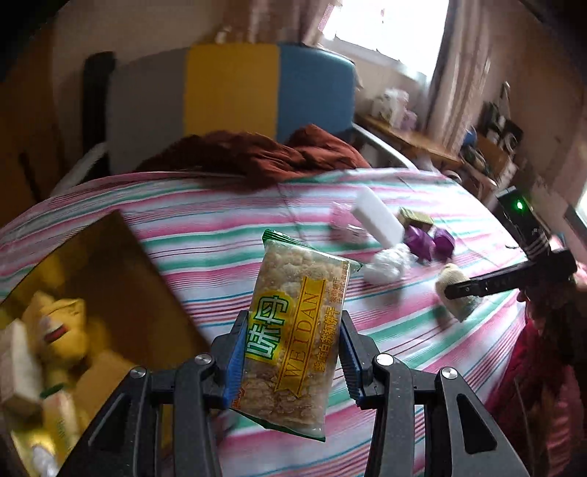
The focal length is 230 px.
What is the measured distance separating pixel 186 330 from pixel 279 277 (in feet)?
0.46

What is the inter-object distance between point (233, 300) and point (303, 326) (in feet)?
0.47

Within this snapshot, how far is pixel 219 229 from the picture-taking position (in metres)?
0.30

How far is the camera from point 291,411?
0.08 metres

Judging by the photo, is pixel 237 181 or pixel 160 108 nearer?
pixel 237 181

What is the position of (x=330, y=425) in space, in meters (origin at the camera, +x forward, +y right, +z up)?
(0.150, 0.033, -0.143)

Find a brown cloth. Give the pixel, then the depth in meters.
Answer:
(257, 157), 0.358 meters

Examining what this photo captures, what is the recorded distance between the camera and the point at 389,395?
0.06 m

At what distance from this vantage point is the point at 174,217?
0.30m

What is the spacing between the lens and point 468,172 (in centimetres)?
127.8

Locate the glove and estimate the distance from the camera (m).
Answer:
(449,278), 0.238 m

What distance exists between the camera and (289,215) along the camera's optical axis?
13.43 inches

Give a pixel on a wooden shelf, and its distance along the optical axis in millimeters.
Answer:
[411, 135], 1002 millimeters

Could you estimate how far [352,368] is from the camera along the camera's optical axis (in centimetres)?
7.6

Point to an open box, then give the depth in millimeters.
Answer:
(131, 293), 209 millimeters

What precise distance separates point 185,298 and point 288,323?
0.16 m

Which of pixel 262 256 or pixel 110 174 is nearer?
pixel 262 256

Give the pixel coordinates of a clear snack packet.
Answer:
(294,330)

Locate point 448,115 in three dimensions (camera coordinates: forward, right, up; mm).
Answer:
(1035, 1071, 969)

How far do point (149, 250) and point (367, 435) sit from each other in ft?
1.06

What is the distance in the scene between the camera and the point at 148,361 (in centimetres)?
16.6

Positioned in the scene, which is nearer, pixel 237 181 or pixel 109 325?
pixel 109 325
